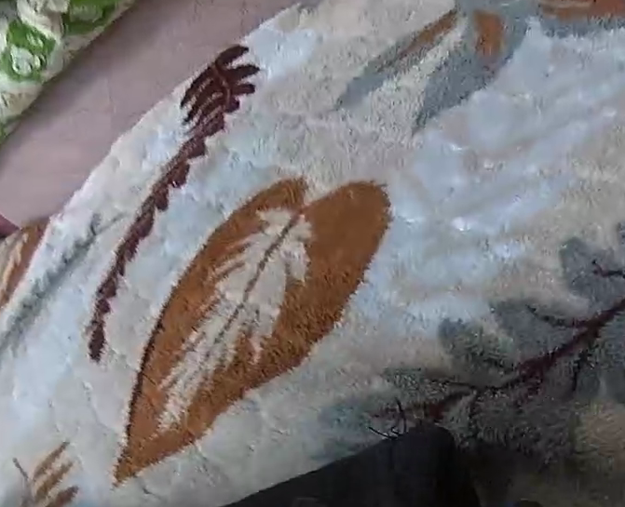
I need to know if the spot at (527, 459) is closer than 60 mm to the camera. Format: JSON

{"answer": false}

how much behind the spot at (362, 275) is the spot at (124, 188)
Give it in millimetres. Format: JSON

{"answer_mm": 206}

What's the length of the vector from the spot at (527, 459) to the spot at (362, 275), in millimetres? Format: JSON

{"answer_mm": 97}

